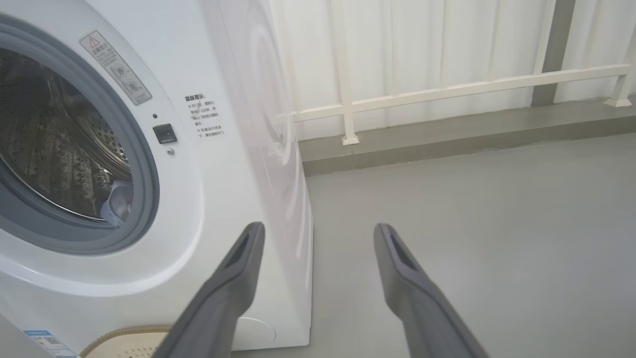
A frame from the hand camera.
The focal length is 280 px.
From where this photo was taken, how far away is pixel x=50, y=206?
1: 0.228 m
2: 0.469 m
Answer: 2: 0.469 m
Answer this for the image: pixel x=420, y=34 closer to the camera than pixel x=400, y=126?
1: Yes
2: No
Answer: 1: Yes
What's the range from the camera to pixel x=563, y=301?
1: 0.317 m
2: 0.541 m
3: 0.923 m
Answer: 2: 0.541 m
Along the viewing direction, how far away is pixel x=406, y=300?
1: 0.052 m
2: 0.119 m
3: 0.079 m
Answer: 3: 0.079 m
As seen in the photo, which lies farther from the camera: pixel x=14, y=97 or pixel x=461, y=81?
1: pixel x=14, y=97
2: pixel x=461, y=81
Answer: 2: pixel x=461, y=81
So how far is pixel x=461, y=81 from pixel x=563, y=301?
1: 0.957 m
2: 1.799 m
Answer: 1: 0.957 m
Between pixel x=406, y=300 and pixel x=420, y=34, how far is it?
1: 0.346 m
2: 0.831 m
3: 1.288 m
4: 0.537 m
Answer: 3: 1.288 m
